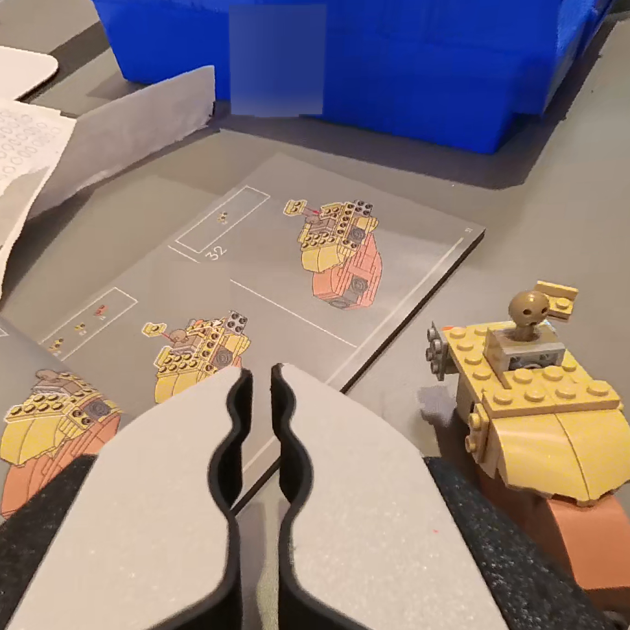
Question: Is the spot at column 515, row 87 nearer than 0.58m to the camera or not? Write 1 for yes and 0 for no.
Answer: 1

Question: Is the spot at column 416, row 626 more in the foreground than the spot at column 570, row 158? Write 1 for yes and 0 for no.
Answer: 1

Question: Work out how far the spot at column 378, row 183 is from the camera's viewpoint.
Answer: 0.300m

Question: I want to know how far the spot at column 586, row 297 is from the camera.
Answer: 0.237m

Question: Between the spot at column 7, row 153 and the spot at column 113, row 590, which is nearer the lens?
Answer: the spot at column 113, row 590

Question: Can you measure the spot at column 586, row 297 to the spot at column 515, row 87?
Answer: 0.107m

